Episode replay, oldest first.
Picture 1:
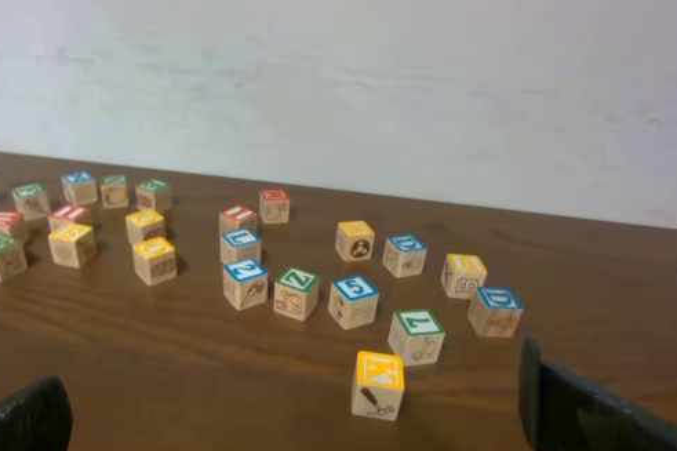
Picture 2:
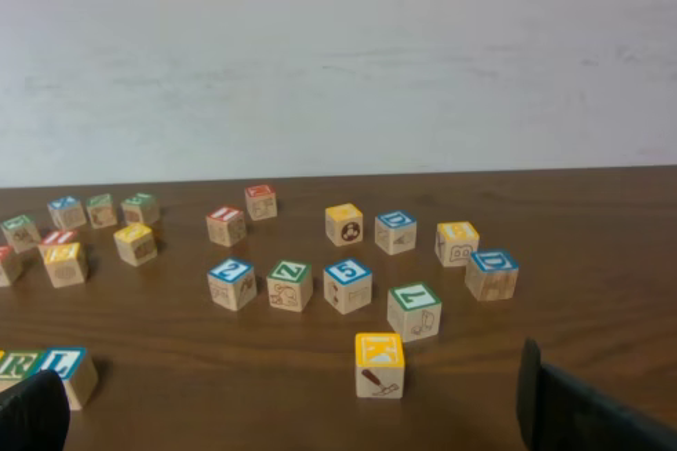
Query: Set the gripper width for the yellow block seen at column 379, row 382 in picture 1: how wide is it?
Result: Around 32 millimeters
